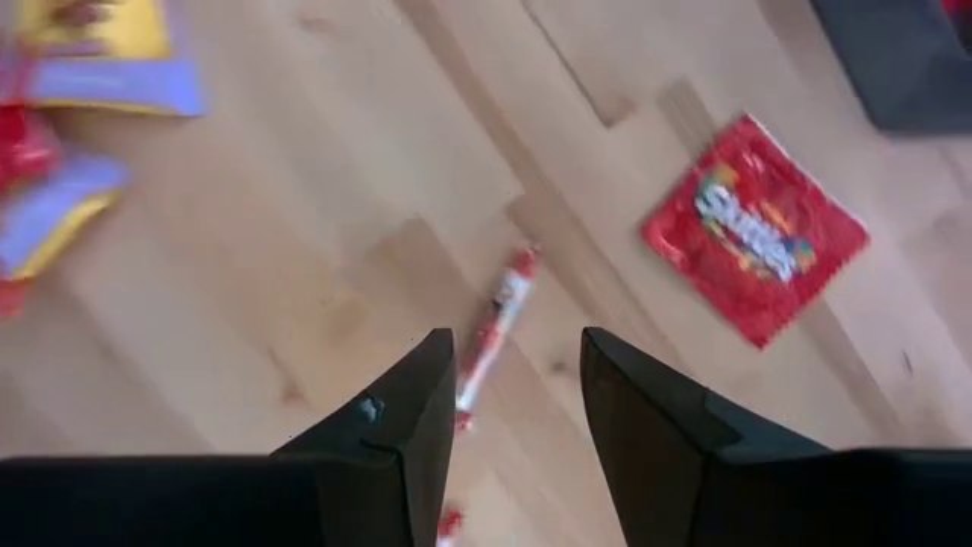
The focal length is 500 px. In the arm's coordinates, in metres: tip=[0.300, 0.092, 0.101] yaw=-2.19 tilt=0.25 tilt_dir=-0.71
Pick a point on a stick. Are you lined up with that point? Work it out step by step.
Stick: pixel (494, 331)
Where the gripper would land: (502, 284)
Error right in the image ≈ -0.003 m
Error up in the image ≈ -0.022 m
Image right, in the arm's axes = (cos(yaw), sin(yaw)) = (cos(-2.19), sin(-2.19)) = (-0.580, -0.814)
Image up, in the arm's axes = (-sin(yaw), cos(yaw)) = (0.814, -0.580)
Move = error right * image right + error up * image up = -0.003 * (-0.580, -0.814) + (-0.022) * (0.814, -0.580) = (-0.016, 0.015) m
Target = tip + move = (0.300, 0.092) + (-0.016, 0.015) = (0.284, 0.107) m
Distance to move = sqrt((-0.016)^2 + 0.015^2) = 0.022 m
Lined up (within 0.02 m)? 0.022 >= 0.02, so no
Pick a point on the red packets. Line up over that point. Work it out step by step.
Red packets: pixel (755, 230)
Where the gripper would land: (502, 284)
Error right in the image ≈ 0.116 m
Error up in the image ≈ 0.024 m
Image right, in the arm's axes = (cos(yaw), sin(yaw)) = (cos(-2.19), sin(-2.19)) = (-0.580, -0.814)
Image up, in the arm's axes = (-sin(yaw), cos(yaw)) = (0.814, -0.580)
Move = error right * image right + error up * image up = 0.116 * (-0.580, -0.814) + 0.024 * (0.814, -0.580) = (-0.048, -0.108) m
Target = tip + move = (0.300, 0.092) + (-0.048, -0.108) = (0.252, -0.016) m
Distance to move = sqrt((-0.048)^2 + (-0.108)^2) = 0.118 m
Lined up to begin with (within 0.02 m)? 0.118 >= 0.02, so no
